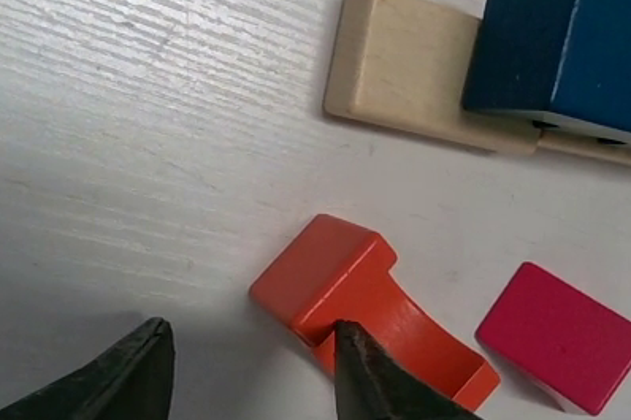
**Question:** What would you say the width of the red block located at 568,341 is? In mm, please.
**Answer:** 29

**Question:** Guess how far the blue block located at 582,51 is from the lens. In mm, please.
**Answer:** 129

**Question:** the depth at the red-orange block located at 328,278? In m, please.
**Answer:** 0.143

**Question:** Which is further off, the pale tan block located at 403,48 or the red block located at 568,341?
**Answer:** red block

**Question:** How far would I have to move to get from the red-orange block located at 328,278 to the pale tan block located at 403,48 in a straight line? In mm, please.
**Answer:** 57

